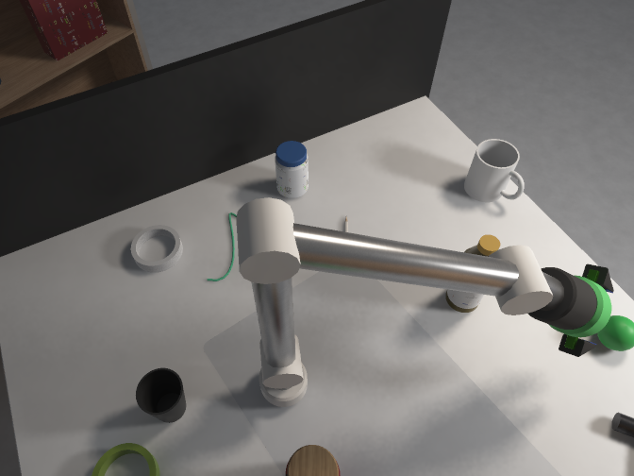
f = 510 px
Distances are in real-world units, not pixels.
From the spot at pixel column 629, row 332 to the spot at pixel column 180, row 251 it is 76.6 cm.
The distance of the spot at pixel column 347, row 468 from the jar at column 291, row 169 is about 53.0 cm.
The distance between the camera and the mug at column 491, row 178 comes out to 100.2 cm.
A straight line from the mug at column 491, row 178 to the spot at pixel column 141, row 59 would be 105.9 cm long.
